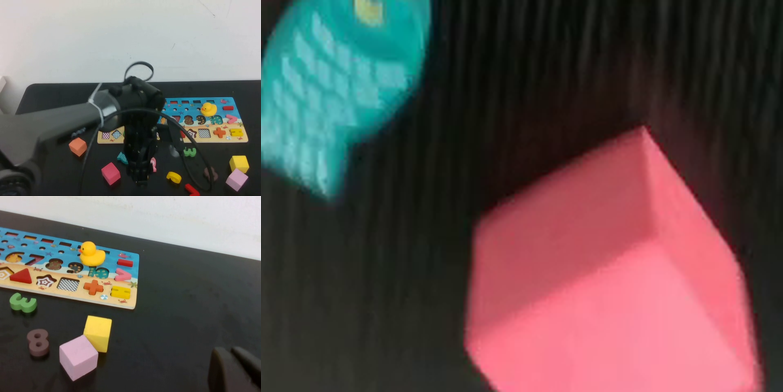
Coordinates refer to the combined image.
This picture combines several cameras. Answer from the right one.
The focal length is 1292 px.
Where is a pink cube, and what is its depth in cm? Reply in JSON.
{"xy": [611, 328], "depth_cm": 21.3}
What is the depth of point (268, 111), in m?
0.217
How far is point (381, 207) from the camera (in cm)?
23.5
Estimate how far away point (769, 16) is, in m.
0.218
